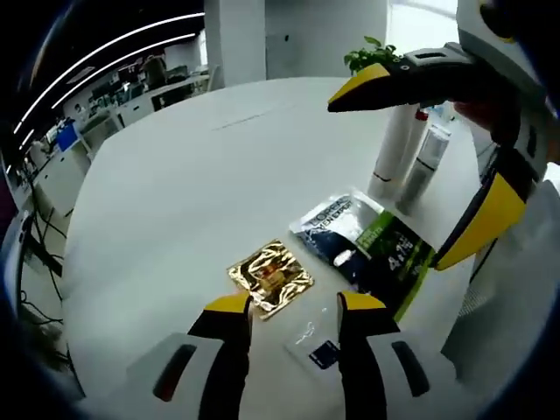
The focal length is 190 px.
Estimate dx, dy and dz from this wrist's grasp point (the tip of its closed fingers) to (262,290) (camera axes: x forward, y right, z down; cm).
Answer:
(3.9, -1.8, 2.5)

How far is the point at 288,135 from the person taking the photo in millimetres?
371

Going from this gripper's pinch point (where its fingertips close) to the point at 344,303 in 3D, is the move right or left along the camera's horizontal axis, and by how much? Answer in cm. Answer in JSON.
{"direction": "right", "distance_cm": 3.4}

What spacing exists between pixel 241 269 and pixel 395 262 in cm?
16.7

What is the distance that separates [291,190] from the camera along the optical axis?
0.838ft

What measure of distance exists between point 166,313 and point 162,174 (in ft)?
0.839

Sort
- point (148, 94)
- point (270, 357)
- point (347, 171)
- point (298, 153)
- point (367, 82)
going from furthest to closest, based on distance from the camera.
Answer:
point (148, 94), point (298, 153), point (347, 171), point (270, 357), point (367, 82)

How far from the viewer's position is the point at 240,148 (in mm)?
337

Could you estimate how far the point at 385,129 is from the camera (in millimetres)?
433

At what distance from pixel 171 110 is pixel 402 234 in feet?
2.990

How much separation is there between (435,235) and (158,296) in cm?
35.8

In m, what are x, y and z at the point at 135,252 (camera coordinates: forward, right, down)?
(0.183, -0.199, 0.057)

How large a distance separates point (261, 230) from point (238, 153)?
0.181 m

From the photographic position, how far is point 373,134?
0.399 meters

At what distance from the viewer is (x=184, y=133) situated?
41.4 centimetres

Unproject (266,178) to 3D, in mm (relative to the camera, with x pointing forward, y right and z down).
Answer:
(273, -27, -46)

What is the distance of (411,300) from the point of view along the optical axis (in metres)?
0.144

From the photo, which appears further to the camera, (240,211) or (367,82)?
(240,211)

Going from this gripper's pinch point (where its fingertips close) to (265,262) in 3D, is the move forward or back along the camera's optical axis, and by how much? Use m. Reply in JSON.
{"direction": "forward", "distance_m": 0.059}

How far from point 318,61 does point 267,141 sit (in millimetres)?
2901

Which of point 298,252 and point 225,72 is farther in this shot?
point 225,72

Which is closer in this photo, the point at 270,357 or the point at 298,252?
the point at 270,357

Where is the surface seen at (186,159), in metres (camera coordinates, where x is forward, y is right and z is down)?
(0.321, -0.192, -0.099)

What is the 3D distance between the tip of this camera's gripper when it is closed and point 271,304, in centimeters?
4.8

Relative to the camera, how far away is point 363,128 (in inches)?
16.57

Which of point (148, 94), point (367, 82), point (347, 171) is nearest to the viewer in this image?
point (367, 82)

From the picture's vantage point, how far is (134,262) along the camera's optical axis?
0.173m
